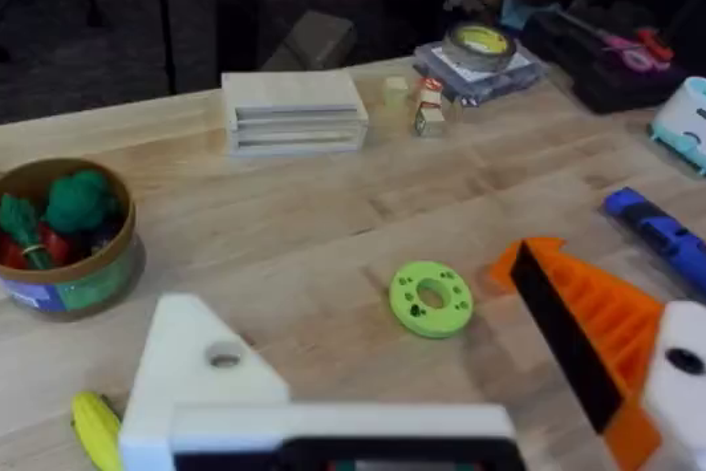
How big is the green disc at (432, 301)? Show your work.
Actual size ≈ 8.6 cm
Edges: (400, 269), (459, 328)
Apparent size = √((459 − 400)² + (328 − 269)²) = 83 px
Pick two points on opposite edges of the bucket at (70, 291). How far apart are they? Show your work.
Actual size ≈ 13.5 cm
Edges: (0, 279), (127, 191)
Apparent size = √((127 − 0)² + (279 − 191)²) = 155 px
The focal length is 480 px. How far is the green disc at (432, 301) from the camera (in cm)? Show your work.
Distance = focal length × actual size / apparent size = 480 × 8.6 / 83 = 49.7 cm
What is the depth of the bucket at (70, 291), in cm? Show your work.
Distance = focal length × actual size / apparent size = 480 × 13.5 / 155 = 41.8 cm
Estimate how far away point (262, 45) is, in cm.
240.4
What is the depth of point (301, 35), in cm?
227.8
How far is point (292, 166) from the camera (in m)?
0.644
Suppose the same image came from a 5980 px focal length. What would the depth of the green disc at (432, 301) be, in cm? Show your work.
Distance = focal length × actual size / apparent size = 5980 × 8.6 / 83 = 619.6 cm
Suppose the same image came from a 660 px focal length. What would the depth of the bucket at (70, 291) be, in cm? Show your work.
Distance = focal length × actual size / apparent size = 660 × 13.5 / 155 = 57.5 cm
